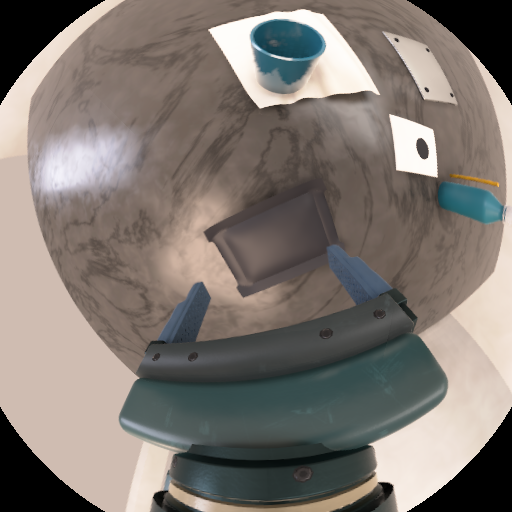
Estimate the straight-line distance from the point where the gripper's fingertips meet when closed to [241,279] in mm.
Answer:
139

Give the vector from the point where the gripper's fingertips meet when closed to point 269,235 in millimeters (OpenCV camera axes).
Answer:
(11, -45, 96)

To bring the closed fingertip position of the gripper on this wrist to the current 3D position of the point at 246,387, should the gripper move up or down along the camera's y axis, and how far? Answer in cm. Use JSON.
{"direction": "down", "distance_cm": 2.2}

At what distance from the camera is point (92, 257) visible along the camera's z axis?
11.10 inches

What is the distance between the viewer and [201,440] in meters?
0.03

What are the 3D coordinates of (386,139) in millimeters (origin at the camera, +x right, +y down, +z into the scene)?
(209, -187, 189)

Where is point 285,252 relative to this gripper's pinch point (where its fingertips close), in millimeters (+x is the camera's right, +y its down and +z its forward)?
(35, -21, 106)

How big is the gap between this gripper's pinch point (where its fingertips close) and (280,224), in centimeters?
11.1

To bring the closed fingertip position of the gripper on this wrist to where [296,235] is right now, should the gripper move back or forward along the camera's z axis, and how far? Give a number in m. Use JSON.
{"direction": "forward", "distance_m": 0.095}

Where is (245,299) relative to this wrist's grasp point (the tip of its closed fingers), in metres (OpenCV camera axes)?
(-0.026, 0.060, 0.155)

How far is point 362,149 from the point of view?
0.20 m

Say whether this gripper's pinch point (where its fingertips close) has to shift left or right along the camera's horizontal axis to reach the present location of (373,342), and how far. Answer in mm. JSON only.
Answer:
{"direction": "right", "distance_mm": 28}

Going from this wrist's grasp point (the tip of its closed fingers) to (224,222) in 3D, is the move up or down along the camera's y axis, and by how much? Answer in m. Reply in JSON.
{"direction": "up", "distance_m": 0.063}

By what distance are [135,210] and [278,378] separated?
12.19 inches

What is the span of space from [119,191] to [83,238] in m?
0.17

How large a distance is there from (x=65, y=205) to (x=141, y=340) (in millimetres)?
397

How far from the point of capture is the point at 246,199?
24.0 cm

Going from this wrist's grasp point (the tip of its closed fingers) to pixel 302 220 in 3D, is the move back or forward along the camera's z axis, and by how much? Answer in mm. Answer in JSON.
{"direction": "forward", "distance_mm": 88}

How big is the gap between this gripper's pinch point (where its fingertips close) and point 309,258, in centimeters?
13.7

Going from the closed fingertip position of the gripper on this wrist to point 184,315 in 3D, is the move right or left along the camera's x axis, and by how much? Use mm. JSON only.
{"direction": "left", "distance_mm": 57}
